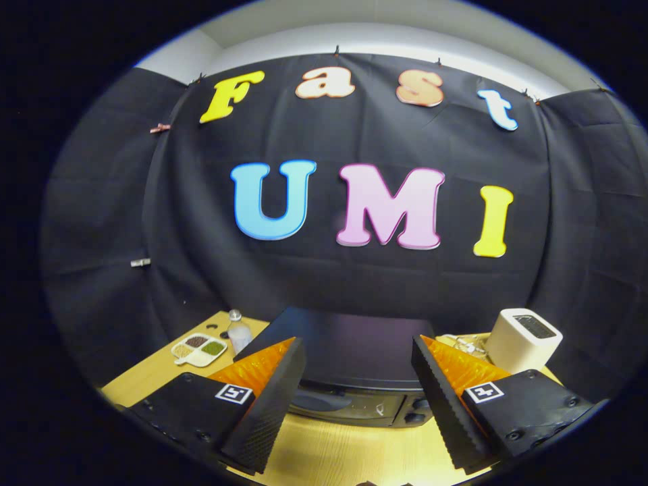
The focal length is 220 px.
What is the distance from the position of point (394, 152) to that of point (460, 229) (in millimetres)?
398

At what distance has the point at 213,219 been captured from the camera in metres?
0.796

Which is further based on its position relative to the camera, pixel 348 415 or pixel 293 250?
pixel 293 250

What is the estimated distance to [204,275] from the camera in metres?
0.828

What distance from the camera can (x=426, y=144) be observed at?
66.8cm

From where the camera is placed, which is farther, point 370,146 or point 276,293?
point 276,293

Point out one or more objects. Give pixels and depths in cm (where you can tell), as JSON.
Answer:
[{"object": "toaster oven", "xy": [352, 368], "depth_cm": 27.2}, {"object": "wooden table", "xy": [325, 459]}, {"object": "small divided dish", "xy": [198, 350], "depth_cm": 49.6}, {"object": "clear bottle", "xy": [239, 331]}, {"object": "white rounded box", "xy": [522, 339], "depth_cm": 29.9}]

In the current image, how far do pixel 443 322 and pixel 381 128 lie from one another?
2.912ft

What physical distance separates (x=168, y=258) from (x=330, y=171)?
2.603ft

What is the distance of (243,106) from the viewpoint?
735 millimetres

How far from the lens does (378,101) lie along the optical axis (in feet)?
2.187

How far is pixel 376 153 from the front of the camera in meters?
0.702

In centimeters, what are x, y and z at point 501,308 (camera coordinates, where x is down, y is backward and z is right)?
(32.1, -68.5, 75.0)

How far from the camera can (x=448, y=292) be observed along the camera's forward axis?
0.716m

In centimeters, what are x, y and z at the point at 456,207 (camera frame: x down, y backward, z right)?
(-15.3, -67.9, 46.7)

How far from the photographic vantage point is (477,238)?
2.224 ft

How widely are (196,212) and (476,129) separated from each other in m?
1.189
